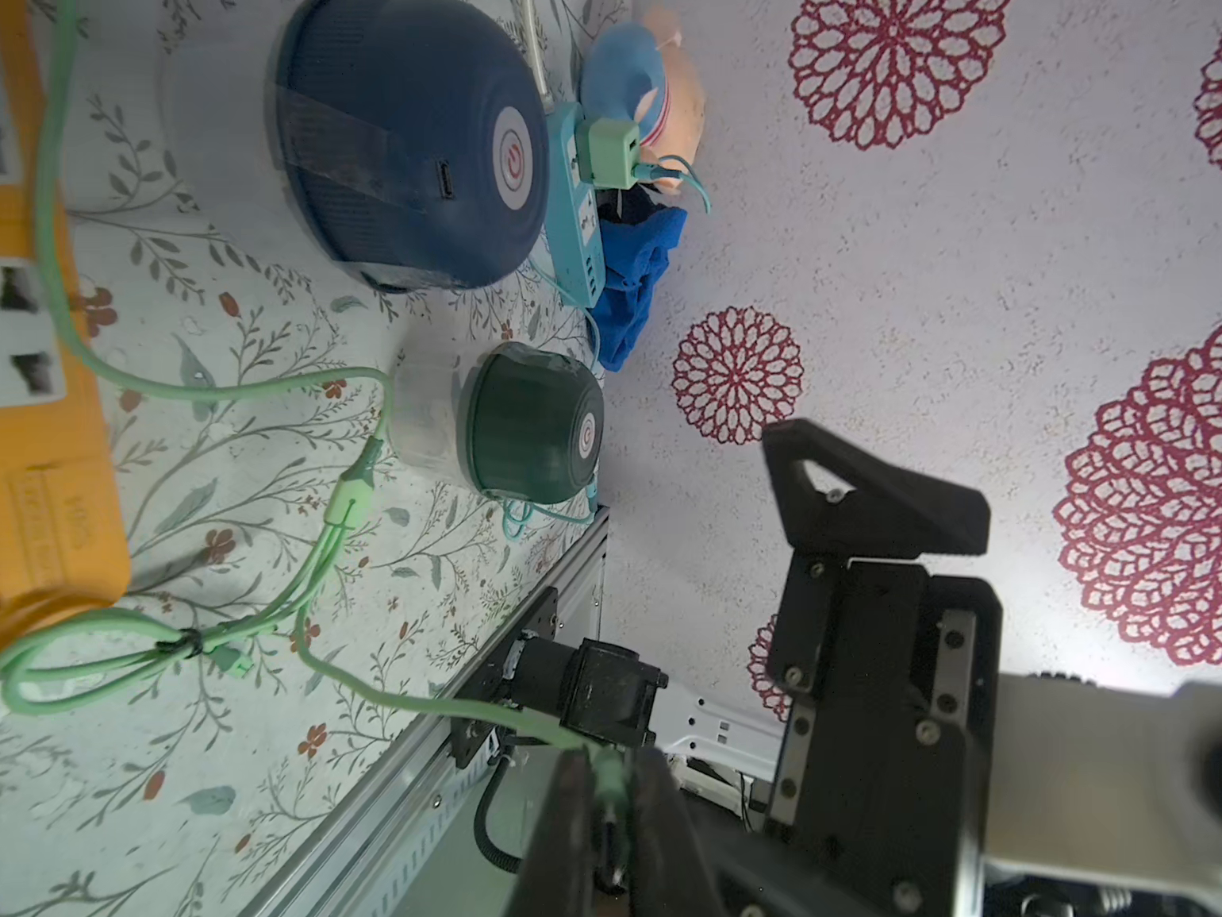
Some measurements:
With the gripper opened to 3 cm, will the green connector near (605, 136) fit between the fingers? Yes or no?
no
Please report the distance between the lens and the green connector near (605, 136). (in centimeters) Digits only.
41
